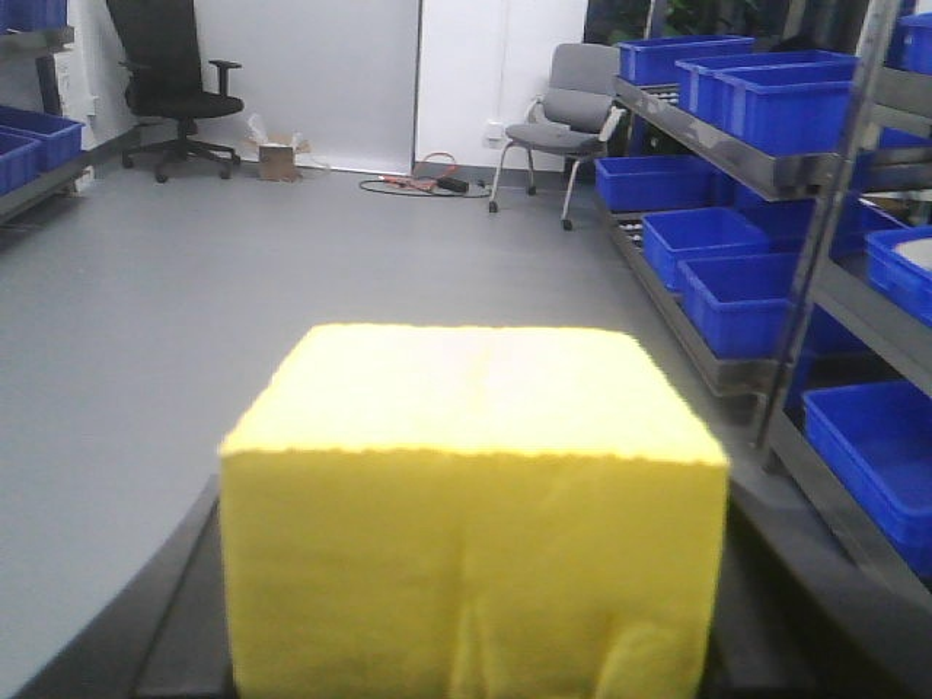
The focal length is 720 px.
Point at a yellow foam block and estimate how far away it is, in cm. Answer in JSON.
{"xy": [474, 439], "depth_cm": 7.5}
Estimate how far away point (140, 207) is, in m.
3.338
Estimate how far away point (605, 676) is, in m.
0.080
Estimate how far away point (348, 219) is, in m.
3.444
